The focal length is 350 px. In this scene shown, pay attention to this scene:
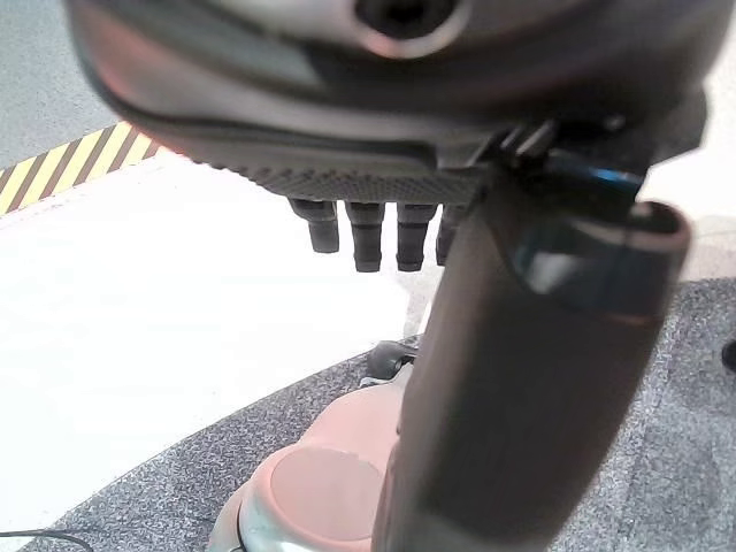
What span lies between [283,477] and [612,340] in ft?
0.445

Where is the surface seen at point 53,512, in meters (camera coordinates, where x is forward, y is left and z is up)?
(0.470, 0.464, -0.311)

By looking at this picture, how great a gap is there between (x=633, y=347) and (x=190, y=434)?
0.559 metres

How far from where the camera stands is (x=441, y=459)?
8.0 centimetres

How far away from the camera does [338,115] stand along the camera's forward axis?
0.206 ft

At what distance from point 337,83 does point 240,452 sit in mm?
529

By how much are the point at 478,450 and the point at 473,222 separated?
0.049 meters

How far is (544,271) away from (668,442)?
56.4 centimetres

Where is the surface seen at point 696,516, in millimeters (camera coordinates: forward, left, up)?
(446, -408, -299)

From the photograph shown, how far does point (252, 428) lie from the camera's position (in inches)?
18.97

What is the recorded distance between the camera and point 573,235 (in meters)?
0.063

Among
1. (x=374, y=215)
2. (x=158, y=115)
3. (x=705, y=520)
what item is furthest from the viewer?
(x=705, y=520)

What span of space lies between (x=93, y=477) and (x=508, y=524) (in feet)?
2.049

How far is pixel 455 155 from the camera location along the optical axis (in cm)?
6.4

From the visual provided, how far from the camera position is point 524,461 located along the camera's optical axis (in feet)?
0.238

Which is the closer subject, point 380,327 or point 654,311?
point 654,311

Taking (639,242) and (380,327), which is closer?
(639,242)

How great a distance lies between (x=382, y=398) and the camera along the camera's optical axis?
272 mm

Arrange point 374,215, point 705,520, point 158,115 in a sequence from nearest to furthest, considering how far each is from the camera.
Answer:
point 158,115
point 374,215
point 705,520

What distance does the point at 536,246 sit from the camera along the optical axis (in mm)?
64

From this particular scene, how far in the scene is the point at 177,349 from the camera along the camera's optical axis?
50.0 cm

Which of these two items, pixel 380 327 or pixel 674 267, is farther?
pixel 380 327

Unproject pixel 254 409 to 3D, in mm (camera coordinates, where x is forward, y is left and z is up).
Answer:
(485, 183, -169)
